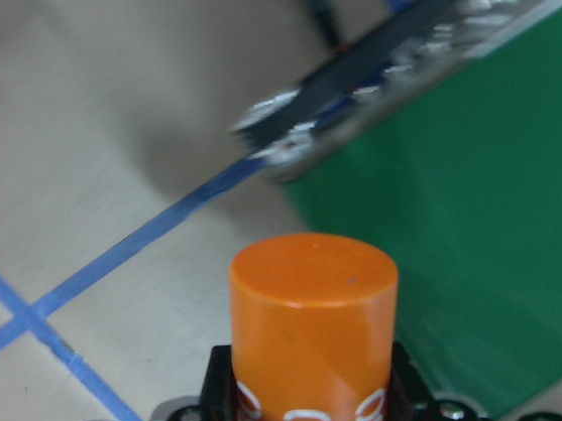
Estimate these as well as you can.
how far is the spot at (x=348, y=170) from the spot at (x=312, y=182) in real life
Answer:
1.4 centimeters
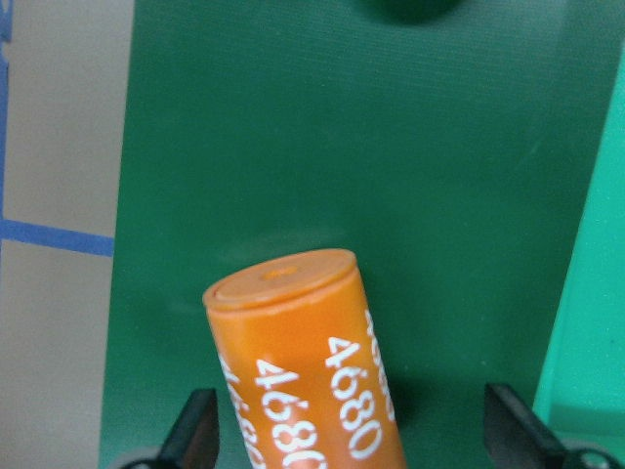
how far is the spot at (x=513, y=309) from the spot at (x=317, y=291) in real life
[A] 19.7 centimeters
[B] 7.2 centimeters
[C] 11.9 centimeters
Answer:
[B] 7.2 centimeters
